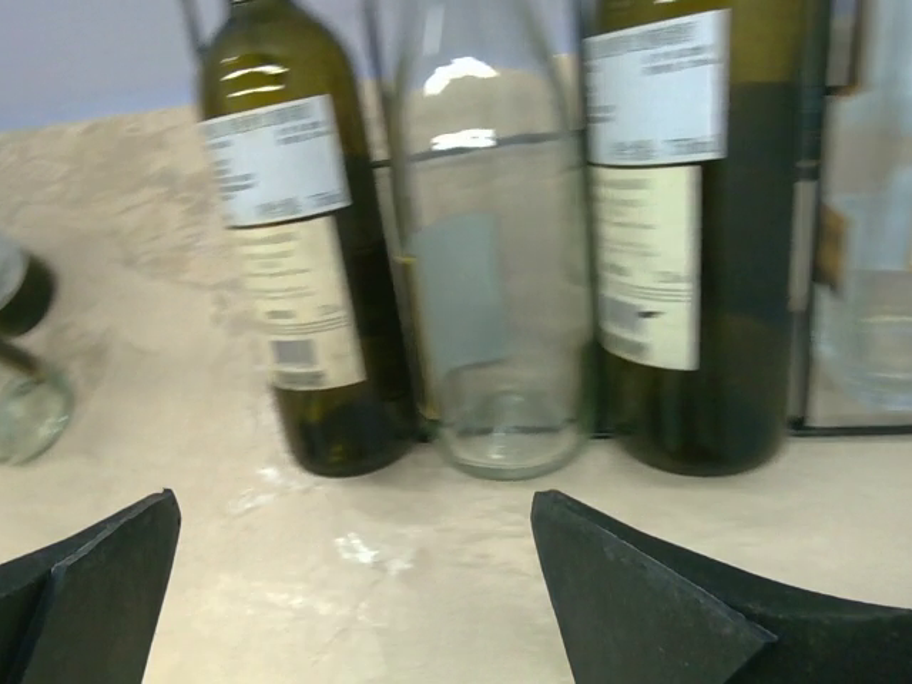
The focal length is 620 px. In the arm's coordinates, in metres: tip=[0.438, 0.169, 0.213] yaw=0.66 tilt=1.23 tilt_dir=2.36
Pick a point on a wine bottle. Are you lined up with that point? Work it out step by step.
Wine bottle: pixel (691, 60)
Spot straight below the gripper: (494, 586)
Error right in the picture: about 0.107 m
Error up in the picture: about 0.136 m
Picture right, in the arm's axes = (cos(yaw), sin(yaw)) = (cos(0.66), sin(0.66)) = (0.790, 0.613)
Picture up, in the arm's axes = (-sin(yaw), cos(yaw)) = (-0.613, 0.790)
Move = error right * picture right + error up * picture up = 0.107 * (0.790, 0.613) + 0.136 * (-0.613, 0.790) = (0.001, 0.173) m
Goal = tip + move = (0.438, 0.169) + (0.001, 0.173) = (0.439, 0.342) m
Distance to move = sqrt(0.001^2 + 0.173^2) = 0.173 m
Lined up (within 0.02 m)? 0.173 >= 0.02, so no
